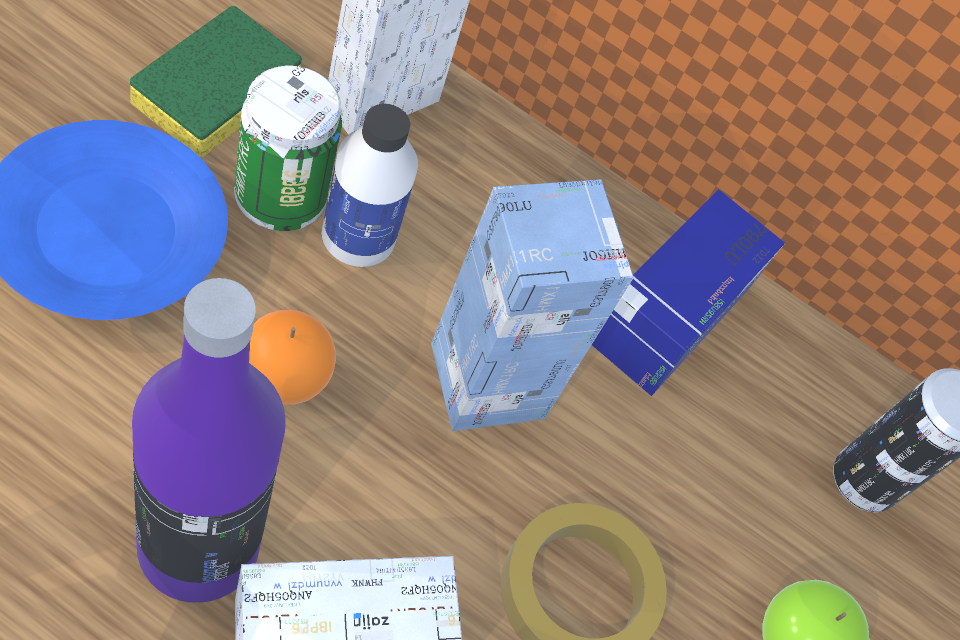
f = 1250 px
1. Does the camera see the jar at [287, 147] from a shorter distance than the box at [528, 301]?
no
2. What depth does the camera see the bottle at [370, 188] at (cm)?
approximately 83.6cm
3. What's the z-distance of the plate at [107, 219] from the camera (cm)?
approximately 88.6cm
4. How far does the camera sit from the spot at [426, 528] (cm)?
approximately 83.0cm
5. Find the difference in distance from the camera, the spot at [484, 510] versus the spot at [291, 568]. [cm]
approximately 12.4cm
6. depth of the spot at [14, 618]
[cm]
approximately 74.5cm
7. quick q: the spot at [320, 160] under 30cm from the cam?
no
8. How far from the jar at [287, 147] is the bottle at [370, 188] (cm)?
approximately 6.1cm
